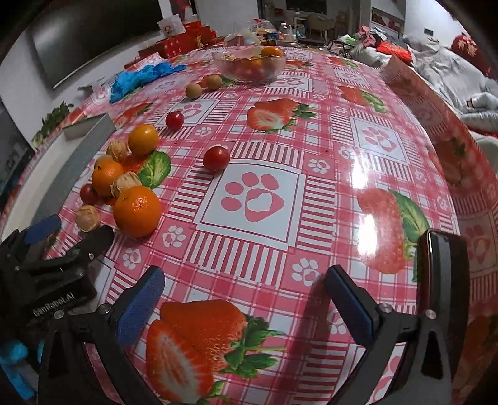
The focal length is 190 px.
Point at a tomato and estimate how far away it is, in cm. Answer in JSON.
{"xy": [217, 158], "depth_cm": 14.8}
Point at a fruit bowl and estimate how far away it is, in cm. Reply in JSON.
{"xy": [241, 65], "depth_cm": 22.5}
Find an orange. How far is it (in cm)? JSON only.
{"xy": [137, 210], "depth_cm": 11.9}
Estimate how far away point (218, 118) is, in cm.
21.2
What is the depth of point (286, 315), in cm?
10.2
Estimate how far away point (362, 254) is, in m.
0.115
